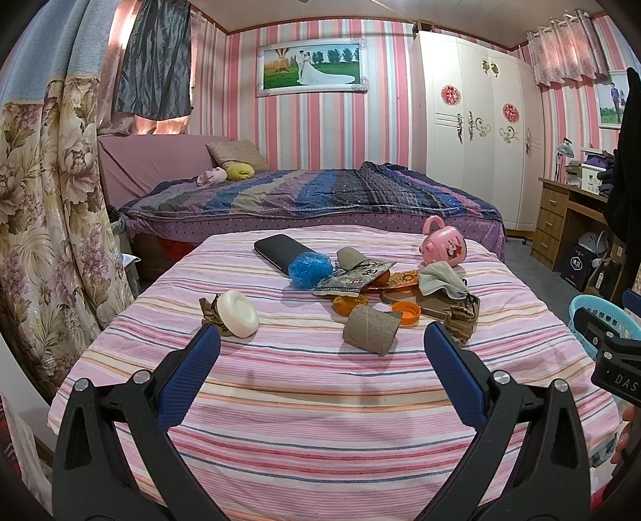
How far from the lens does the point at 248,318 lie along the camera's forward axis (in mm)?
287

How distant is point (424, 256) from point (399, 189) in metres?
0.785

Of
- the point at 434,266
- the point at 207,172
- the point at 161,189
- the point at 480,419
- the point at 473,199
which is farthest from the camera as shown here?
the point at 207,172

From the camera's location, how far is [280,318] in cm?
32.2

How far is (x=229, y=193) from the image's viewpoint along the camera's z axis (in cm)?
118.7

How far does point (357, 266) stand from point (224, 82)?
3.315 meters

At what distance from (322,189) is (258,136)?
82.34 inches

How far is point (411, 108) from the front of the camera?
2.374 m

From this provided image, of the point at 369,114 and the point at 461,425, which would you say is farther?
the point at 369,114

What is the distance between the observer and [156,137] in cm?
148.2

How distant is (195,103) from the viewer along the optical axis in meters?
2.001

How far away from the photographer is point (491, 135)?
6.016 feet

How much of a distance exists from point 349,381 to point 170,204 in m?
1.309

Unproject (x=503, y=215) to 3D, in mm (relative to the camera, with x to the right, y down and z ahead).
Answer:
(1965, -474, 2120)

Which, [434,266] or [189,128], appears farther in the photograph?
[189,128]

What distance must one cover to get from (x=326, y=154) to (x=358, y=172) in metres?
0.812

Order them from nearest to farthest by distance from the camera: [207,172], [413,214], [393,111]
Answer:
[413,214]
[207,172]
[393,111]

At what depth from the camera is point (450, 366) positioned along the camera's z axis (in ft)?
0.267

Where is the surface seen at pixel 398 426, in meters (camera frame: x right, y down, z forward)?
(0.066, 0.141, 0.170)

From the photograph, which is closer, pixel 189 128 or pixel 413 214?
pixel 413 214

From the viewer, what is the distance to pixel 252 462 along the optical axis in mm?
141

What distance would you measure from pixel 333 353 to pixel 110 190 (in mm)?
1661

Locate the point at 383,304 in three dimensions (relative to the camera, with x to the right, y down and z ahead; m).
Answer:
(0.090, 0.063, 0.346)
